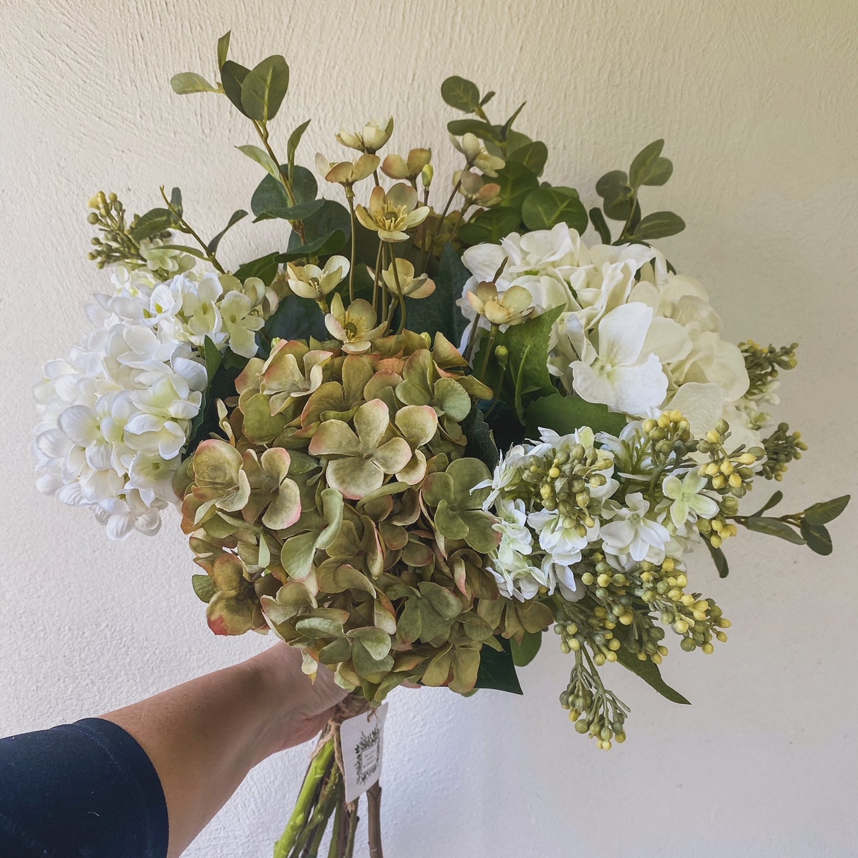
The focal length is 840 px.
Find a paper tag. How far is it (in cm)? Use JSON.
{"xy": [362, 750], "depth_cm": 62.3}
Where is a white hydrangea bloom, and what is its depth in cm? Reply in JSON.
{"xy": [137, 388], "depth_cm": 45.9}
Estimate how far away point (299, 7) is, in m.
0.63
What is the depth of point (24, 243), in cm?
69.7
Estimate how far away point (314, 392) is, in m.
0.42
